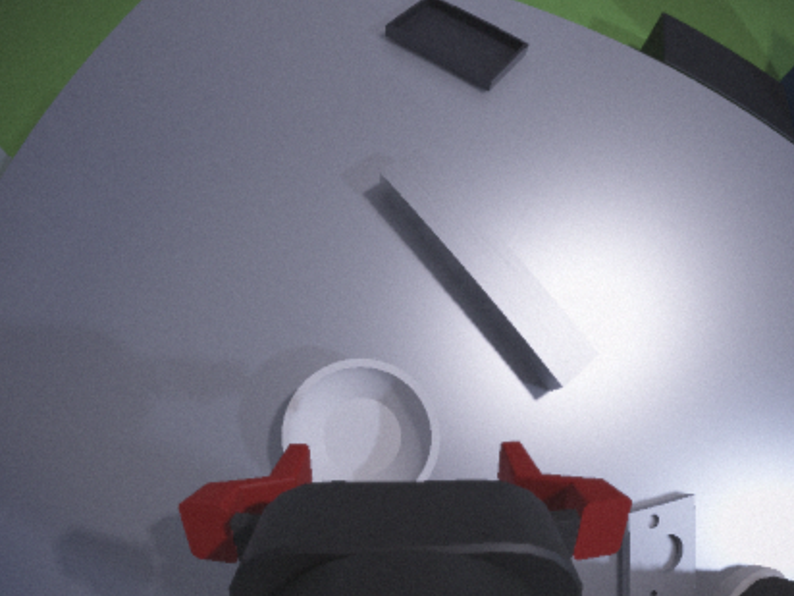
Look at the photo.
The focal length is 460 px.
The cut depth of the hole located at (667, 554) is 0.2 inches.
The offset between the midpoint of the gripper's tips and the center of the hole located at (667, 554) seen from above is 7.5 inches.
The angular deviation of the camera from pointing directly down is 18 degrees.
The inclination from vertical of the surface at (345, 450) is 90 degrees.
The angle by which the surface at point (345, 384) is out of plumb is 37 degrees.
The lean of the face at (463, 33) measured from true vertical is 89 degrees.
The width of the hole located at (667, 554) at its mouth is 1.1 inches.
